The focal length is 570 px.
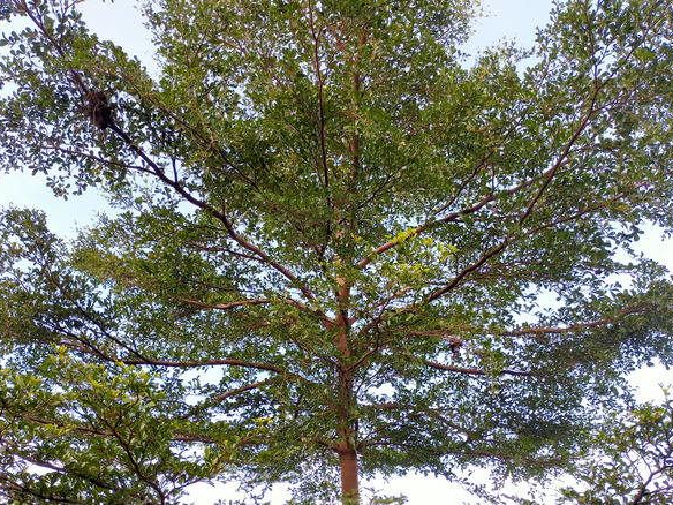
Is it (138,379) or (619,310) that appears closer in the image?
(138,379)

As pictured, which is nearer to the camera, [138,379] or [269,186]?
[138,379]

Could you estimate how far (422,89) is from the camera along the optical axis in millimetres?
9625

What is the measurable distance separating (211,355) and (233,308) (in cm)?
92

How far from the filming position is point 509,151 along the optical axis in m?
7.25

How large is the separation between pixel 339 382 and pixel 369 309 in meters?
1.36

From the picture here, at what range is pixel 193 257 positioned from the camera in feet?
27.9

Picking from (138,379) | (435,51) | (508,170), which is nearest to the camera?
(138,379)

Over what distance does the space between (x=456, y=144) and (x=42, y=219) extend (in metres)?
6.49

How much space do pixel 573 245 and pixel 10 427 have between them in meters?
6.05

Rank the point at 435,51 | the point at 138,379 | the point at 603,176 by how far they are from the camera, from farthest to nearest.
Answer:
the point at 435,51 → the point at 603,176 → the point at 138,379

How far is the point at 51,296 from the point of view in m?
8.48

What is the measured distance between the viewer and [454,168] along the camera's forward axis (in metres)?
7.72

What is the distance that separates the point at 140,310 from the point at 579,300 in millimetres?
6783

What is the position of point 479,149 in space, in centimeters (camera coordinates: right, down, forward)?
(184, -132, 733)

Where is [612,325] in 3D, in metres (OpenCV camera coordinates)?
(4.07, 1.08, 8.48)

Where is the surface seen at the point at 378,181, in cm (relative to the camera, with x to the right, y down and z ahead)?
(55, -93, 749)

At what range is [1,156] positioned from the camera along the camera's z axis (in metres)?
7.99

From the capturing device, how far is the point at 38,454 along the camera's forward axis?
15.7ft

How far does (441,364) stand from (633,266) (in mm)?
3101

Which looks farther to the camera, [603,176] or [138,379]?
[603,176]

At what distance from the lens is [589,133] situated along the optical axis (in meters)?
6.47

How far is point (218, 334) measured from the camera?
8.99 m
